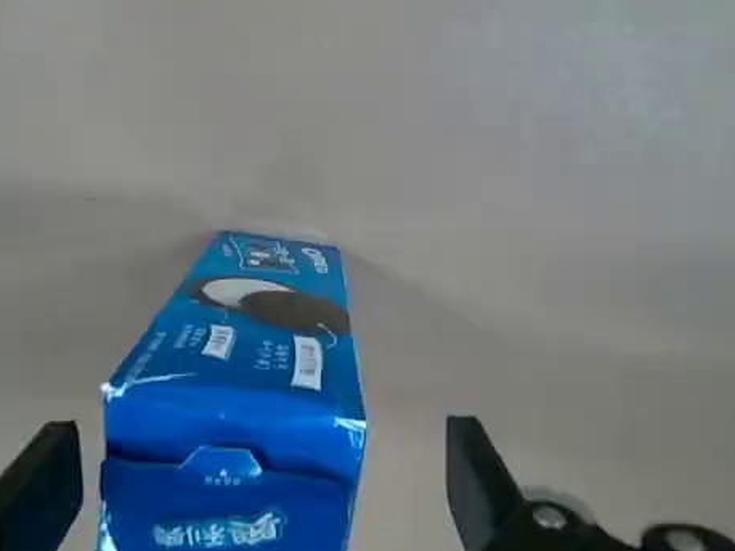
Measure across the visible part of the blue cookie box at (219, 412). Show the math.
True span ~ 5.9 cm
Edge pixels: (103, 406), (366, 421)
Span in the image = sqrt((366 - 103)**2 + (421 - 406)**2) = 263 px
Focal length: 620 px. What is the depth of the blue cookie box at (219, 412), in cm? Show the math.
Distance from the camera = focal length * true span / span in the image = 620 * 5.9 / 263 = 13.9 cm
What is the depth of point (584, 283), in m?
0.309
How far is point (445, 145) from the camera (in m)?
0.302
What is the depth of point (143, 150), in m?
0.307
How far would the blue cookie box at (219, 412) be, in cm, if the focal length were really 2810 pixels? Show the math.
Distance from the camera = focal length * true span / span in the image = 2810 * 5.9 / 263 = 63.0 cm
